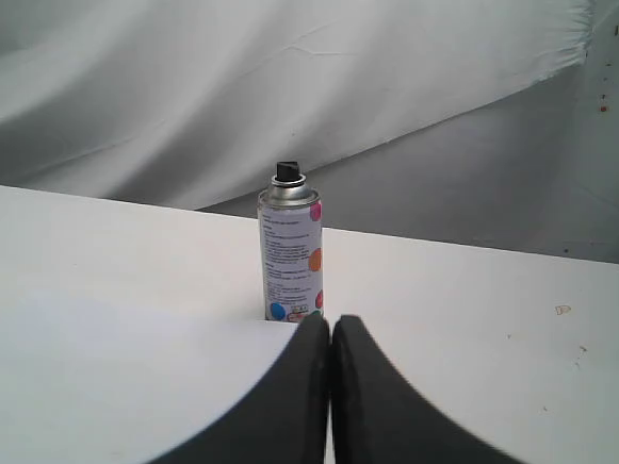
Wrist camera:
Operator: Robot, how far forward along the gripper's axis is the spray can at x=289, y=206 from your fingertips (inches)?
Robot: 13.5
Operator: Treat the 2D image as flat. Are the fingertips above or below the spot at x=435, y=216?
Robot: below
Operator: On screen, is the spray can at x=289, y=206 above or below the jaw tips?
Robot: above
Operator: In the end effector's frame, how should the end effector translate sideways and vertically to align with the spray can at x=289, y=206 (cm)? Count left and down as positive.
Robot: 2.7, 6.5
